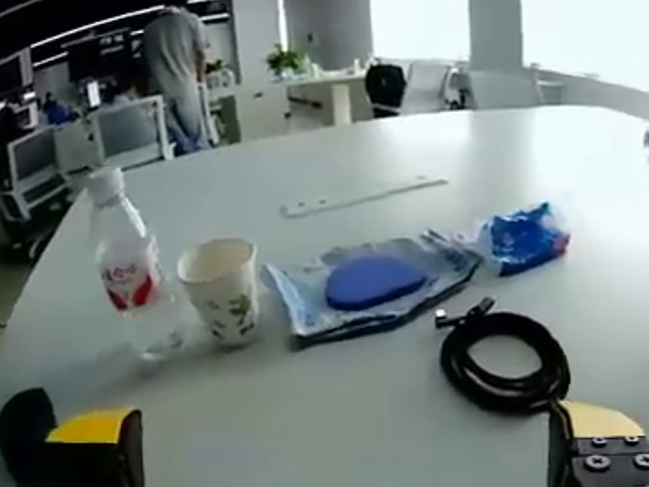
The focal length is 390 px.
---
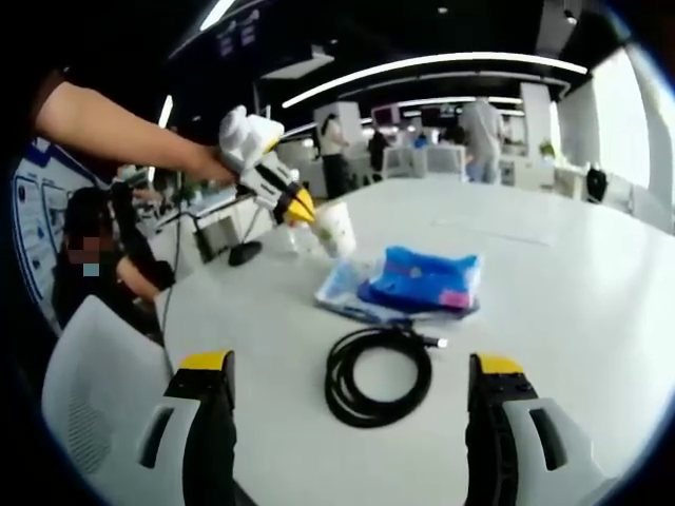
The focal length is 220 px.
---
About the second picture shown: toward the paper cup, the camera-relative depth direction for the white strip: closer
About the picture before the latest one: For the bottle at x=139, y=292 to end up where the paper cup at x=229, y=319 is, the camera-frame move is 3 inches right, 1 inch down and 1 inch forward.
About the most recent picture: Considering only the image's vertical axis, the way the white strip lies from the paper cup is up.
